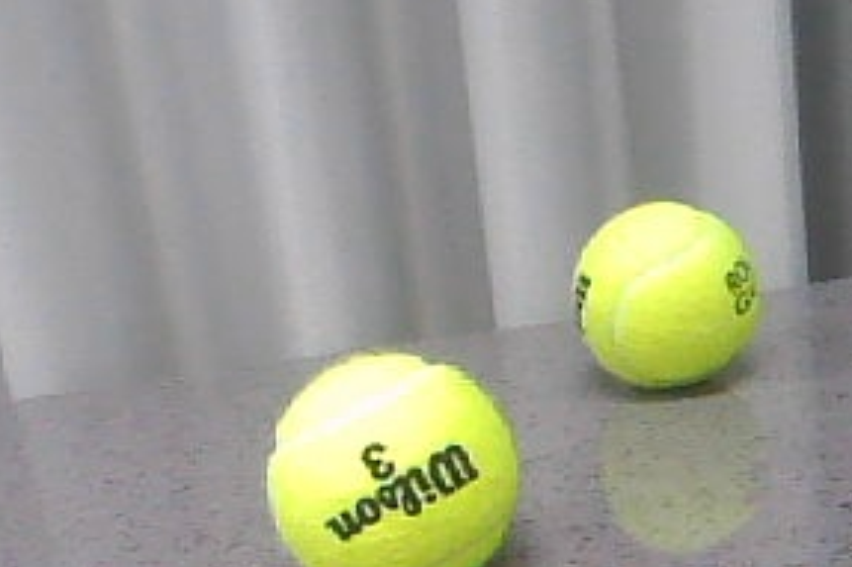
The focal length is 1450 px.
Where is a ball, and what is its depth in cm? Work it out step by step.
Position in the image: (393, 452)
Endpoints: (268, 479), (518, 479)
Apparent size = 518 - 268 = 250 px
True size ~ 6.6 cm
Depth = focal length * true size / apparent size = 1450 * 6.6 / 250 = 38.3 cm
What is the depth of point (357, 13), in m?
0.644
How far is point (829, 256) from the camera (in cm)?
69.0
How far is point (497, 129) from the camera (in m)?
0.647
